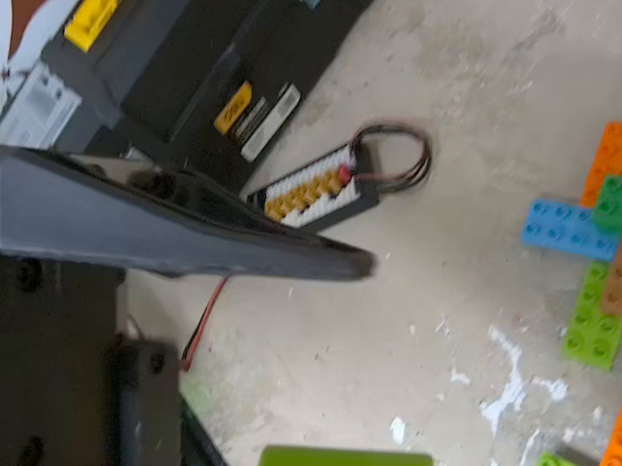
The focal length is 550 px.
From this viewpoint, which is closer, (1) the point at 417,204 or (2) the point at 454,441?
(2) the point at 454,441

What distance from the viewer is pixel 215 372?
535 mm

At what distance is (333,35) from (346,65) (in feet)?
0.11

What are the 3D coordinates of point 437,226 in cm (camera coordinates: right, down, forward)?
(10.7, -0.4, 46.0)

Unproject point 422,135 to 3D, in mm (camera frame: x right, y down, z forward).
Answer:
(102, -81, 496)

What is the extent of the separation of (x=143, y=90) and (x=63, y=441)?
39.0cm

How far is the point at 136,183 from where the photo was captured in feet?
0.49

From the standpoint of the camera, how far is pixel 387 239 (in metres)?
0.48

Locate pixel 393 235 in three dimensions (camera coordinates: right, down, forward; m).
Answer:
(0.073, 0.003, 0.481)

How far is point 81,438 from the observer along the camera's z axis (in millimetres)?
153

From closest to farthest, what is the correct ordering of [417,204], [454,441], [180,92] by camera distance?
1. [454,441]
2. [417,204]
3. [180,92]

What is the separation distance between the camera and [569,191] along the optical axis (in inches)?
16.04

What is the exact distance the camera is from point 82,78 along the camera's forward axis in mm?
506

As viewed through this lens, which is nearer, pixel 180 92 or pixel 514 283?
pixel 514 283

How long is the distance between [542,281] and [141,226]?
0.34m

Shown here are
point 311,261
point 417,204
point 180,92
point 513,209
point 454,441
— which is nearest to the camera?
point 311,261

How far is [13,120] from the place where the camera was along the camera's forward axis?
1.827 ft

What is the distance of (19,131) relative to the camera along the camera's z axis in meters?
0.54

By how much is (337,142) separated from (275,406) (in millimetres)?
248

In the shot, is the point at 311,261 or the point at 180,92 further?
the point at 180,92

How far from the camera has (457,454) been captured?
379mm

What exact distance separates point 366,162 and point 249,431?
0.25 meters

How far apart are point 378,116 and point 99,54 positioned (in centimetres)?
26.3
